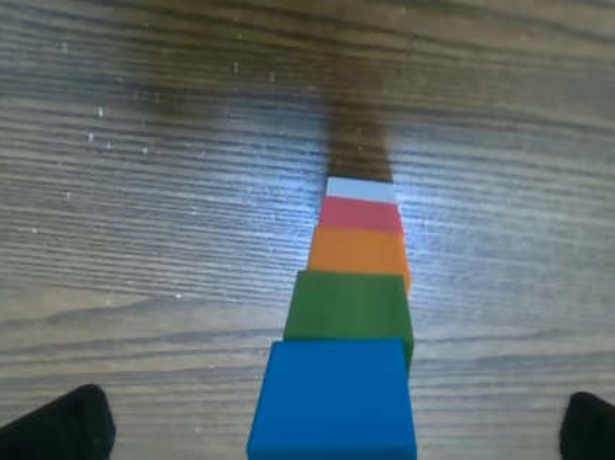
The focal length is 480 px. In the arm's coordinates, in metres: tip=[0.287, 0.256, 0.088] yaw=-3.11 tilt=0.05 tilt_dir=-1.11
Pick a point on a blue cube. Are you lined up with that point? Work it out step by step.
Blue cube: at (335, 424)
Where the gripper would land: (334, 413)
Gap right in the picture ≈ 0.000 m
Gap up in the picture ≈ 0.012 m, ignoring height (the point only appears below the landing spot because of the viewpoint)
Picture right, in the arm's axes = (cos(yaw), sin(yaw)) = (cos(-3.11), sin(-3.11)) = (-1.000, -0.032)
Picture up, in the arm's axes = (-sin(yaw), cos(yaw)) = (0.032, -1.000)
Move = gap right · picture right + gap up · picture up = 0.000 · (-1.000, -0.032) + 0.012 · (0.032, -1.000) = (0.000, -0.012) m
Goal = tip + move = (0.287, 0.256) + (0.000, -0.012) = (0.287, 0.244) m
Distance to move = √(0.000² + (-0.012)²) = 0.012 m
Lined up (within 0.02 m)? 0.012 < 0.02, so yes
